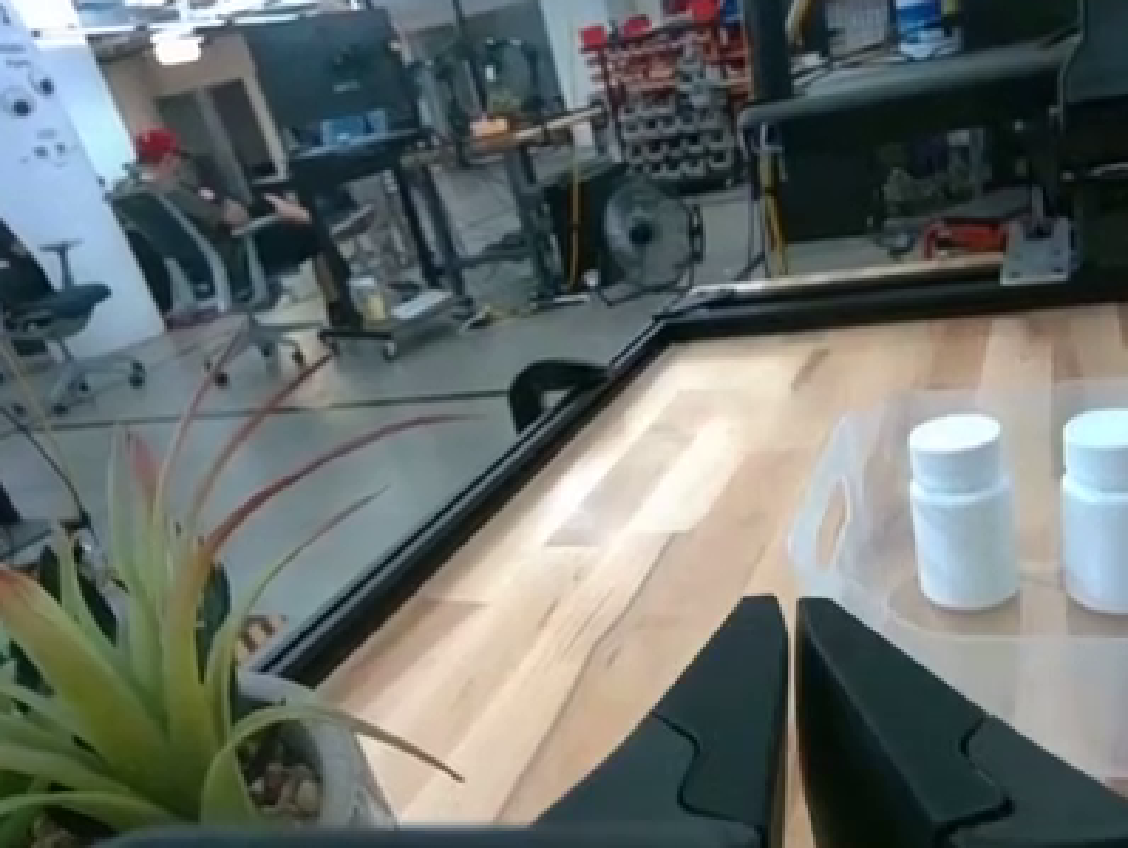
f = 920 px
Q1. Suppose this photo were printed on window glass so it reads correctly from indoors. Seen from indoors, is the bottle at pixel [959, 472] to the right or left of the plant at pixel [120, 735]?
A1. Right

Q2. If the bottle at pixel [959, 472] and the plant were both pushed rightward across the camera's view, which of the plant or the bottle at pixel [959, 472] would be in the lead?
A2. The bottle

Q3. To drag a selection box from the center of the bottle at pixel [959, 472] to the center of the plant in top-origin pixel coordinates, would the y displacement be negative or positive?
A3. Positive

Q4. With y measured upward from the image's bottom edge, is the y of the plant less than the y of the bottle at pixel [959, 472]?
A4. Yes

